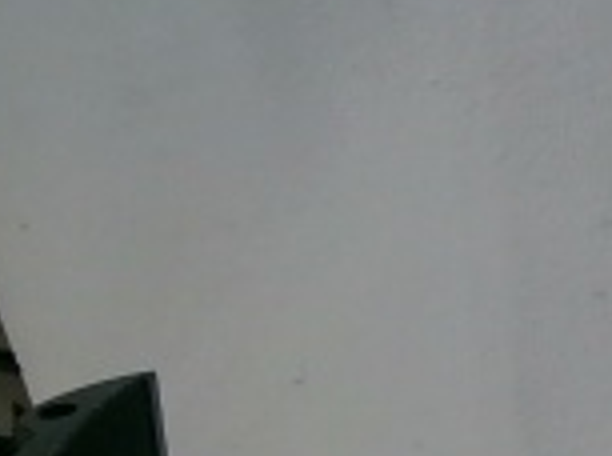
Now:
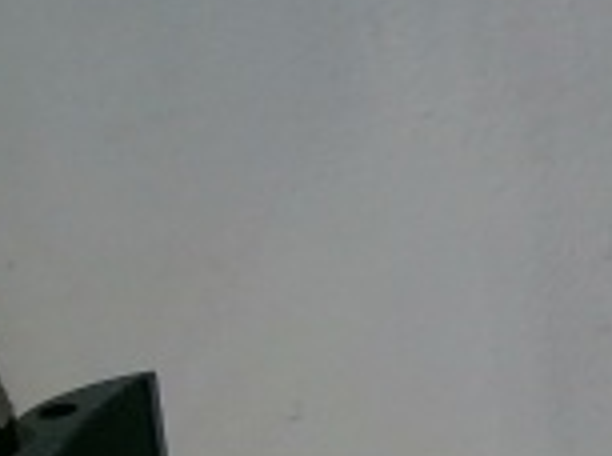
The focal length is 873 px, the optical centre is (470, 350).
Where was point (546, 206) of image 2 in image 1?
[544, 174]
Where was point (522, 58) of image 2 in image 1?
[524, 31]
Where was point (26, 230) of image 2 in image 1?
[40, 191]
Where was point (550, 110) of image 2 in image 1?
[549, 82]
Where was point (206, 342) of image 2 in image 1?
[214, 305]
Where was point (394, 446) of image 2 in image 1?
[394, 410]
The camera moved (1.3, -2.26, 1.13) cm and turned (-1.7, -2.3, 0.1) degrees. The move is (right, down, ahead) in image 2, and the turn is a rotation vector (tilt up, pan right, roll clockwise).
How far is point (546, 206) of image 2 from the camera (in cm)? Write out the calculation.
Match in image 1: (544, 174)
Lens distortion: small
Corrected for the turn = (544, 174) rotated by (1.7, 2.3, -0.1) degrees = (580, 146)
Parallax in y = 146 - 206 = -60 px
Pixels from centre = 146 - 350 = -204 px
Depth = (focal length · move down - pixels from centre · move ahead) / parallax = (873 · (-2.26) - (-204) · 1.13) / (-60) = (-1972.98 - (-230.52)) / (-60) = -1742.46 / (-60) = 29.0 cm
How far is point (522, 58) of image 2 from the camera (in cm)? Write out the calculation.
Match in image 1: (524, 31)
Lens distortion: small
Corrected for the turn = (524, 31) rotated by (1.7, 2.3, -0.1) degrees = (560, 0)
Parallax in y = 0 - 58 = -58 px
Pixels from centre = 0 - 350 = -350 px
Depth = (focal length · move down - pixels from centre · move ahead) / parallax = (873 · (-2.26) - (-350) · 1.13) / (-58) = (-1972.98 - (-395.5)) / (-58) = -1577.48 / (-58) = 27.2 cm
